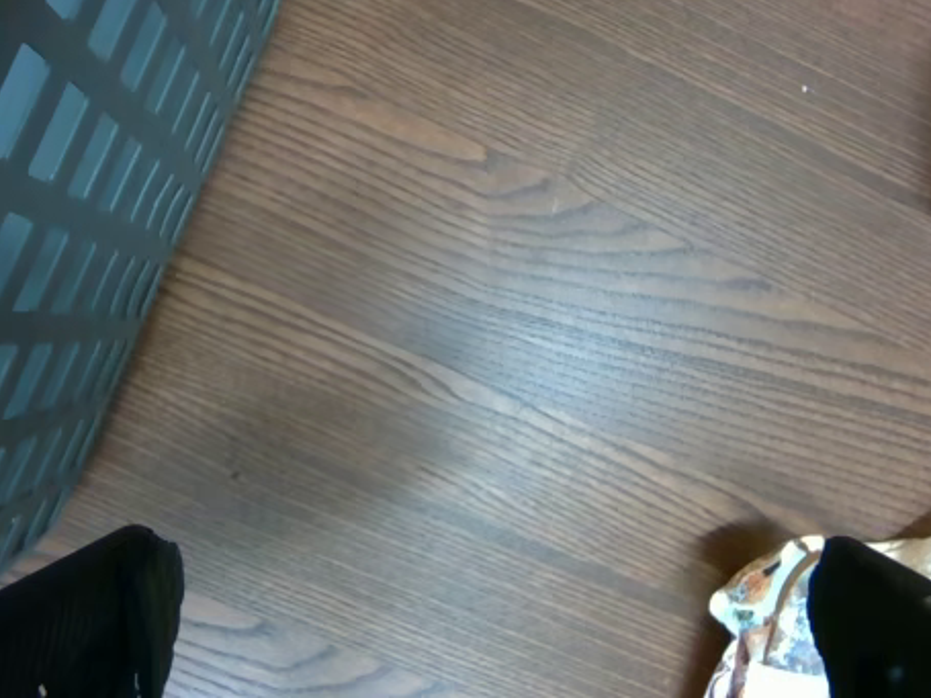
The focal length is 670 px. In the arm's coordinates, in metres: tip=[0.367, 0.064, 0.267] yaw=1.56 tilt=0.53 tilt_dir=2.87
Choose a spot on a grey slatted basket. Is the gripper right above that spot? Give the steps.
Grey slatted basket: at (39, 80)
Spot straight below the gripper: (413, 417)
Gap right in the image ≈ -0.099 m
Gap up in the image ≈ 0.097 m
Image right, in the arm's axes = (cos(yaw), sin(yaw)) = (cos(1.56), sin(1.56)) = (0.011, 1.000)
Image up, in the arm's axes = (-sin(yaw), cos(yaw)) = (-1.000, 0.011)
Move = gap right × image right + gap up × image up = -0.099 × (0.011, 1.000) + 0.097 × (-1.000, 0.011) = (-0.098, -0.098) m
Target = tip + move = (0.367, 0.064) + (-0.098, -0.098) = (0.269, -0.034) m
Length of the move = √((-0.098)² + (-0.098)²) = 0.139 m
Lined up (within 0.02 m)? 0.139 ≥ 0.02, so no
